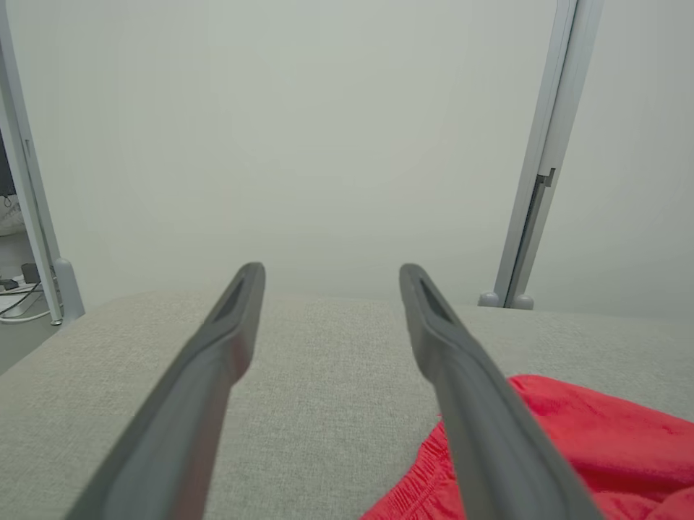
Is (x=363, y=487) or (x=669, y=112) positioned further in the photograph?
(x=669, y=112)

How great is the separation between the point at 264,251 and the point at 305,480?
1.906ft

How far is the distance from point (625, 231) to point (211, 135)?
0.829 metres

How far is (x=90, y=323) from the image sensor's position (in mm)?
416

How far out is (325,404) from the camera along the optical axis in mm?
291

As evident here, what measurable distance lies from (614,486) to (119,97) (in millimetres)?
885

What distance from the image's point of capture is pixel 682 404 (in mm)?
295

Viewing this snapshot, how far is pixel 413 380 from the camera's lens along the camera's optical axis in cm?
31.8

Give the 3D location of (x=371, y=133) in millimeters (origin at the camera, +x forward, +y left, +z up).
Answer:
(649, -46, 235)

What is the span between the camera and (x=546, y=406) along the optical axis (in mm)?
257

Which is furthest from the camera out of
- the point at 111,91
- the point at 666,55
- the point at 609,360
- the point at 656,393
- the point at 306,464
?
the point at 111,91

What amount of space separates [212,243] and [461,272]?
21.29 inches

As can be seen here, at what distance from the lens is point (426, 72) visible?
1.966 ft

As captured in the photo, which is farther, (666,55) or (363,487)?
(666,55)

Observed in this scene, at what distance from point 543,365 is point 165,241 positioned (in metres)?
0.755

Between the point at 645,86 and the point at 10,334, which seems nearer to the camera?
the point at 645,86

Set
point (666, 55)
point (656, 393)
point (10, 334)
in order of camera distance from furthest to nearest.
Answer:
point (10, 334) > point (666, 55) > point (656, 393)

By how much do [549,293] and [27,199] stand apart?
4.176 ft

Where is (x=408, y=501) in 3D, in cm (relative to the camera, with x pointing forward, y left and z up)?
(20.8, -3.6, -14.1)

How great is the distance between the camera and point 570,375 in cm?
32.5

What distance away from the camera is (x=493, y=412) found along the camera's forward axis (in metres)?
0.063

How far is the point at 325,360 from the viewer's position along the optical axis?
0.344m

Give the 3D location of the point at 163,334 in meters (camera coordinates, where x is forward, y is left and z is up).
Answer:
(0.380, 0.198, -0.080)
